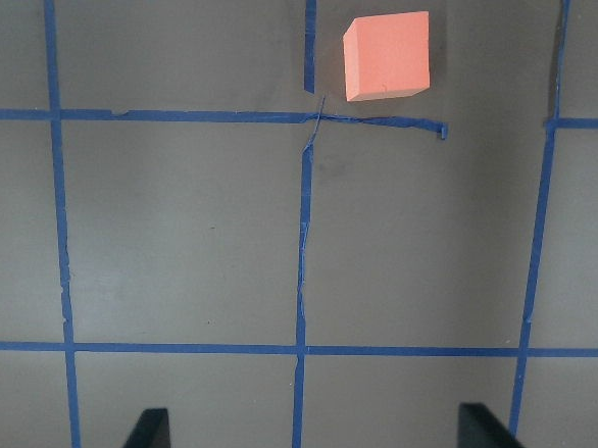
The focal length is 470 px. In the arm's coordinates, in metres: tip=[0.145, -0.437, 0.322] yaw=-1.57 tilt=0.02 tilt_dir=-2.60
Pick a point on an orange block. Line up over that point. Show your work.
Orange block: pixel (386, 46)
Spot straight below the gripper: (286, 263)
Gap right in the image ≈ 0.085 m
Gap up in the image ≈ 0.191 m
Image right, in the arm's axes = (cos(yaw), sin(yaw)) = (cos(-1.57), sin(-1.57)) = (0.001, -1.000)
Image up, in the arm's axes = (-sin(yaw), cos(yaw)) = (1.000, 0.001)
Move = gap right × image right + gap up × image up = 0.085 × (0.001, -1.000) + 0.191 × (1.000, 0.001) = (0.191, -0.085) m
Goal = tip + move = (0.145, -0.437) + (0.191, -0.085) = (0.336, -0.522) m
Distance to move = √(0.191² + (-0.085)²) = 0.209 m
Lined up before moving (within 0.02 m)? 0.209 ≥ 0.02, so no
